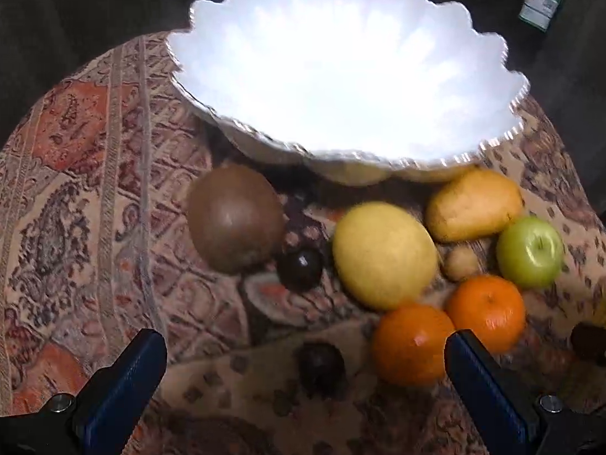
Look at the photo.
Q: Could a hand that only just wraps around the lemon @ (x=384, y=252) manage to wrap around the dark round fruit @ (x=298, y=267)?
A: Yes.
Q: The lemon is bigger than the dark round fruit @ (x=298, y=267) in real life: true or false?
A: True.
